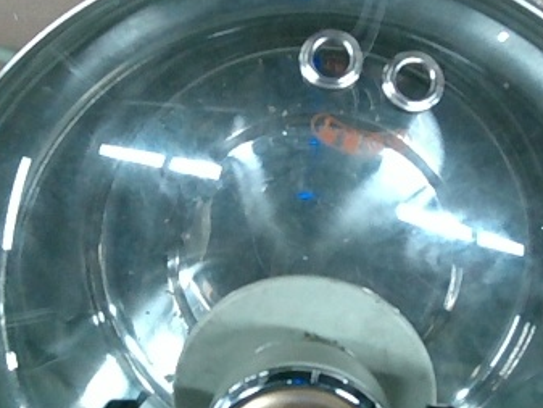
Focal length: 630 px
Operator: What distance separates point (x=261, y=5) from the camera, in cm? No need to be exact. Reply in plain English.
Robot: Looks like 18 cm.
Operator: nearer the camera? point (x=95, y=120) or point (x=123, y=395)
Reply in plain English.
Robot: Pretty sure it's point (x=95, y=120).
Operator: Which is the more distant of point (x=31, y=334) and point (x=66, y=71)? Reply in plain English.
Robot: I think point (x=31, y=334).
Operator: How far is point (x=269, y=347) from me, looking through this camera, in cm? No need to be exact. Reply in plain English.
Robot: Maybe 15 cm.
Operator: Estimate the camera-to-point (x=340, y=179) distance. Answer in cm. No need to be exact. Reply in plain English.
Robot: 20 cm, roughly.
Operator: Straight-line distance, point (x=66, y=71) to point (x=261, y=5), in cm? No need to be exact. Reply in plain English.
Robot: Estimated: 6 cm.
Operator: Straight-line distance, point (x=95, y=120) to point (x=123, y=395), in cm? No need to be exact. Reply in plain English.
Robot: I'd say 10 cm.
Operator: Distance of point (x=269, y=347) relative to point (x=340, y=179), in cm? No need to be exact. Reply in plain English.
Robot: Approximately 7 cm.
